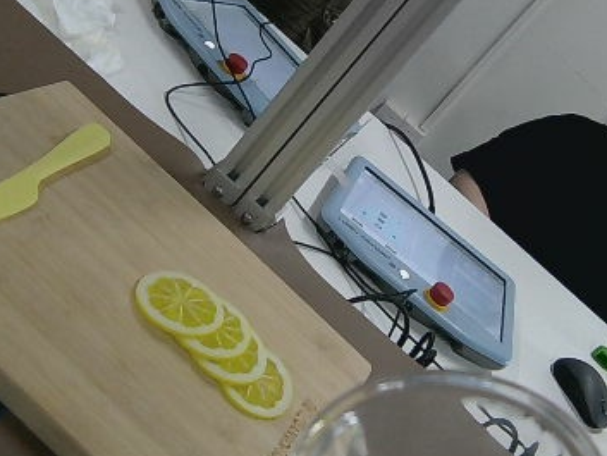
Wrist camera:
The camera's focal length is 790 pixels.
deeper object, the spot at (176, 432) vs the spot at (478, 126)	spot at (478, 126)
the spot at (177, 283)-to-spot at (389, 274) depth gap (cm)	39.6
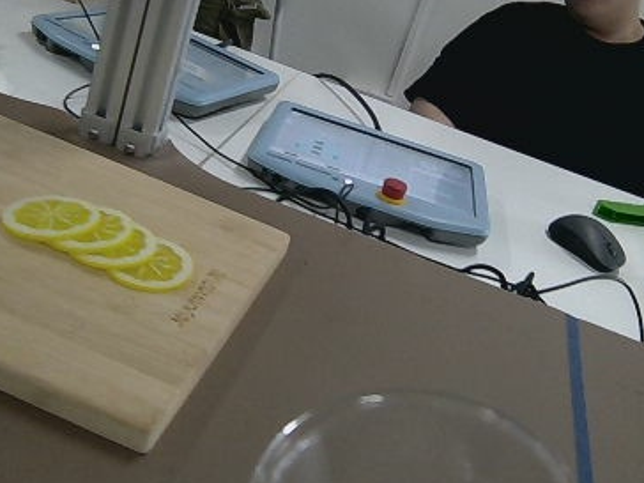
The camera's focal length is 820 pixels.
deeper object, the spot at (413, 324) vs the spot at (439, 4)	spot at (439, 4)
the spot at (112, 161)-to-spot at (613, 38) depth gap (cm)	87.1
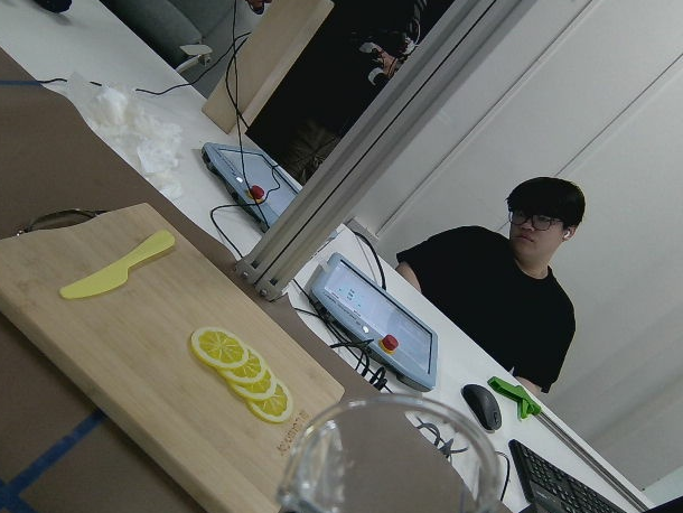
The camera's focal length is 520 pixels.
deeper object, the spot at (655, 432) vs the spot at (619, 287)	spot at (619, 287)
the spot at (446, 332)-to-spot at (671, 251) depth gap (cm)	102.7
